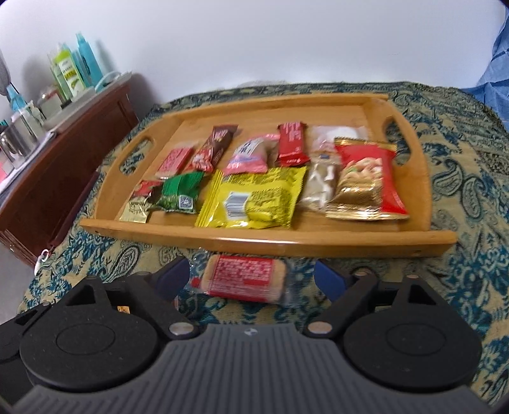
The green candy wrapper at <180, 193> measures 3.7 centimetres across.
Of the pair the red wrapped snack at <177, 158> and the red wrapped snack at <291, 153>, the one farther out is the red wrapped snack at <177, 158>.
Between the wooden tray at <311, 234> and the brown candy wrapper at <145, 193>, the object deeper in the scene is the brown candy wrapper.
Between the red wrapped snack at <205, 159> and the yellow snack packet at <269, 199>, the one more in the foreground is the yellow snack packet.
